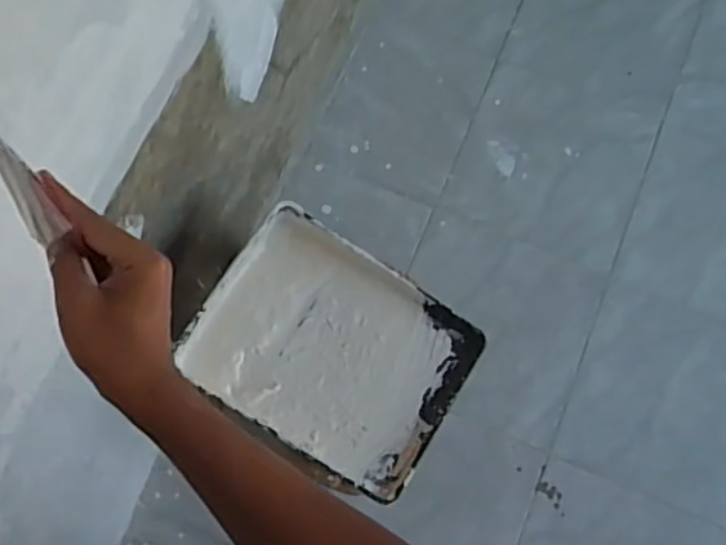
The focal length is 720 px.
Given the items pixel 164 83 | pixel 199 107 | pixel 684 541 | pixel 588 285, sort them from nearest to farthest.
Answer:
pixel 164 83 < pixel 199 107 < pixel 684 541 < pixel 588 285

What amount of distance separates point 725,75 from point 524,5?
17.98 inches

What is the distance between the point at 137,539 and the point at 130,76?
93.0 cm

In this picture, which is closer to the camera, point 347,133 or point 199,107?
point 199,107

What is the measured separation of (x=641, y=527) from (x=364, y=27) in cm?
115.6

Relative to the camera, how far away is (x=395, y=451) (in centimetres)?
96.0

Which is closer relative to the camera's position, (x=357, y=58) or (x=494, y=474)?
(x=494, y=474)

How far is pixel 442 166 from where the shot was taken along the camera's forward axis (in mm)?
1545

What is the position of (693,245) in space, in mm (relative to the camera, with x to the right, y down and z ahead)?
(688, -56, 1505)

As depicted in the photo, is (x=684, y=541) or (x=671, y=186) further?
(x=671, y=186)

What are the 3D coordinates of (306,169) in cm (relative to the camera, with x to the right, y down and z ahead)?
(-11.9, -21.6, 151.6)

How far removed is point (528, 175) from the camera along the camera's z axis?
1.55m

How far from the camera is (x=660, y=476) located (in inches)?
54.04

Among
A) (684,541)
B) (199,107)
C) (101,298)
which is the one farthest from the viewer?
(684,541)

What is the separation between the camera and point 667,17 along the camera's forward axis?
1.61 m

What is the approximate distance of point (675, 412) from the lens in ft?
4.59

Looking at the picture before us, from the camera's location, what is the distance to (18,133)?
1.907ft

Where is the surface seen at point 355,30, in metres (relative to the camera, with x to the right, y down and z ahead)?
(-0.016, -0.504, 1.516)

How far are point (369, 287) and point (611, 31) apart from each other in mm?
988

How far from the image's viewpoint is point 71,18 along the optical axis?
0.59 metres

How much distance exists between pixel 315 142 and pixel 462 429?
2.177ft

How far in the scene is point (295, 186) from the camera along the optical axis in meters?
1.52

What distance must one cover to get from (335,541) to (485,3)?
4.813 feet
